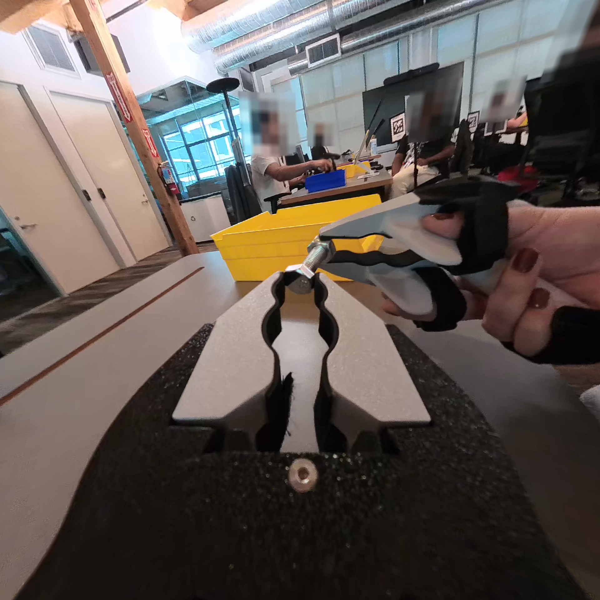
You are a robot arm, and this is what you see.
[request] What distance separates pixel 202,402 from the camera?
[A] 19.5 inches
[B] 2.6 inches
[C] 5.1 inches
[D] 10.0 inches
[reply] [B]
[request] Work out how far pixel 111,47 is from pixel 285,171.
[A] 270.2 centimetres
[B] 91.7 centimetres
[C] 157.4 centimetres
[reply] [A]
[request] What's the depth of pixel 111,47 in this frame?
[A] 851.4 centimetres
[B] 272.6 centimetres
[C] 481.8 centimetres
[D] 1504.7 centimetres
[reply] [B]
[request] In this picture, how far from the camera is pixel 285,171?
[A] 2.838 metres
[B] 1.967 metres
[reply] [B]
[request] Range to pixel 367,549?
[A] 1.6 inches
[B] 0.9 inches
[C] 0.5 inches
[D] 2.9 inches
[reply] [A]
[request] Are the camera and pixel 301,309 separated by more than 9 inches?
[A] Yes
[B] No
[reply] [A]
